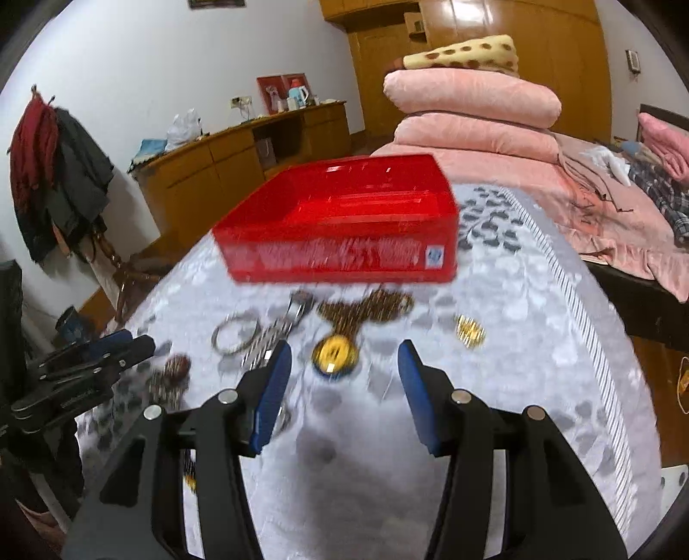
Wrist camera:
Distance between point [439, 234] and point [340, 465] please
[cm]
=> 18.1 centimeters
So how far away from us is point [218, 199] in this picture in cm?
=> 154.5 centimeters
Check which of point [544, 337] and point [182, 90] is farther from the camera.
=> point [182, 90]
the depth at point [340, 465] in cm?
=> 12.8 centimeters
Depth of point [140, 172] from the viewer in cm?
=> 123.9 centimeters
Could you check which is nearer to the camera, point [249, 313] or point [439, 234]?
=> point [439, 234]
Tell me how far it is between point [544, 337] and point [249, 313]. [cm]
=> 26.5 centimeters
